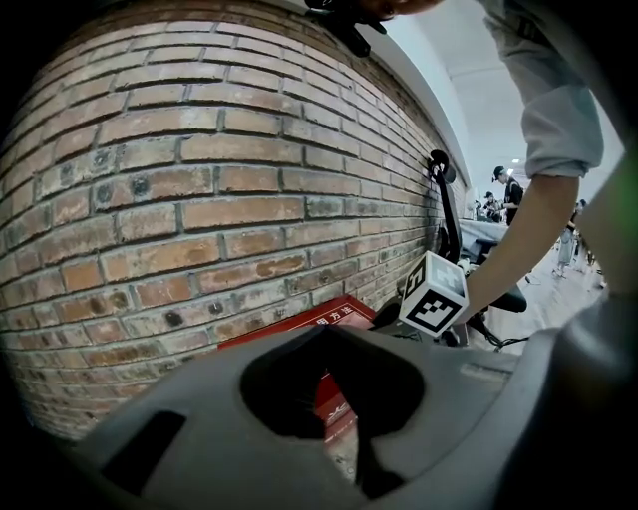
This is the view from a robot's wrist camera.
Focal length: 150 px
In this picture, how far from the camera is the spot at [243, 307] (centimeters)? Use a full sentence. The spot at [243, 307] lies at roughly 28.5 centimeters from the camera.
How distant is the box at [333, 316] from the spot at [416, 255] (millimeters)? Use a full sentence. The segment joining the spot at [416, 255] and the box at [333, 316] has a length of 694 millimeters.
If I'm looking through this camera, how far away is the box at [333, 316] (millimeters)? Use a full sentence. The camera is separated from the box at [333, 316] by 344 millimeters.
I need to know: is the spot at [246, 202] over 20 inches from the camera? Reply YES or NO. NO
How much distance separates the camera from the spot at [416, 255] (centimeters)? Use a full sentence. Seen from the camera, the spot at [416, 255] lies at a depth of 78.4 centimeters.
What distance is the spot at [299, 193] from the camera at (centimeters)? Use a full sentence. The camera sees the spot at [299, 193] at a depth of 31.1 centimeters.
